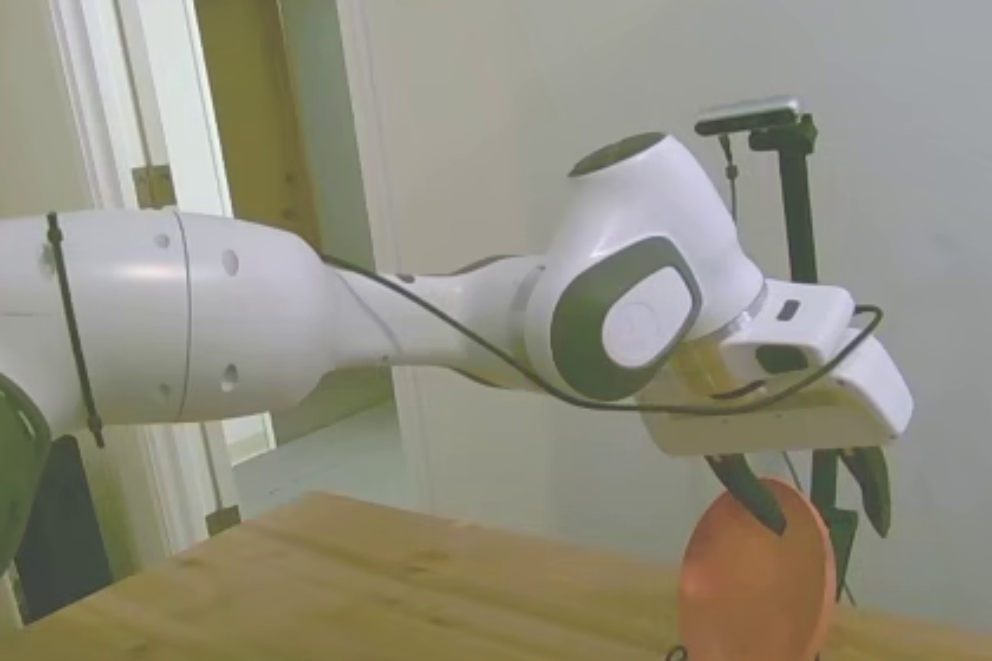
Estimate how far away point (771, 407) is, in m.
0.644
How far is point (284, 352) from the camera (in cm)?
45.3
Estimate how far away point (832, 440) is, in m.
0.632
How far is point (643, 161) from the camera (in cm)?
56.4
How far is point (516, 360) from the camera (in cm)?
59.2
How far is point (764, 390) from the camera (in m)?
0.641
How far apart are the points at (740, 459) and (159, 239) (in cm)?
47.9
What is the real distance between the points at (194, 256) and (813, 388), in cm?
41.0
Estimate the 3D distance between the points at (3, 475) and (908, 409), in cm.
53.1
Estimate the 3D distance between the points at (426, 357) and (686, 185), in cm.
20.2
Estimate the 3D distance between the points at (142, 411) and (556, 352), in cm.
23.8
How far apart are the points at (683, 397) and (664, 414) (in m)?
0.030
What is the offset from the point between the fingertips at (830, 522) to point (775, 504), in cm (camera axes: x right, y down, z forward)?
-3.3, -1.1, 2.6
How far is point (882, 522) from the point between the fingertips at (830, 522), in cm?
5.1
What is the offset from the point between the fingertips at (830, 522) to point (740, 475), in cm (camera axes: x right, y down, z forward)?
-6.8, -3.6, 0.5
